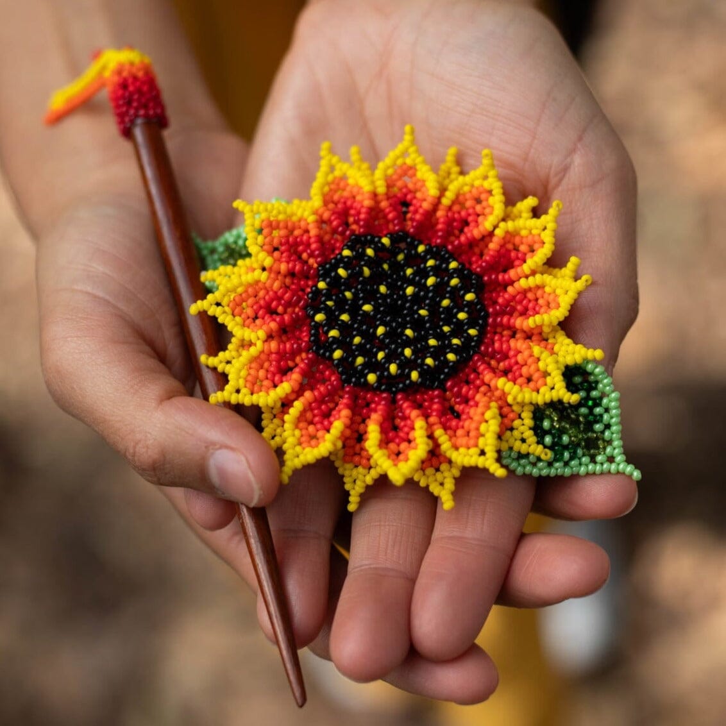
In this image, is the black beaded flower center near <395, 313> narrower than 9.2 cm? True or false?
True
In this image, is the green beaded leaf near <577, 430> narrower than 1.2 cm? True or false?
False
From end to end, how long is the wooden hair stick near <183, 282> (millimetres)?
170 mm
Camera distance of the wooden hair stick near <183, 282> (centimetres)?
29.7 cm
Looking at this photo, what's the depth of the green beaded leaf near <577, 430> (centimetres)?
28.0 cm
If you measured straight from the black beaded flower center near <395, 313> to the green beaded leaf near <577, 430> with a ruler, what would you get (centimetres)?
4.9 cm
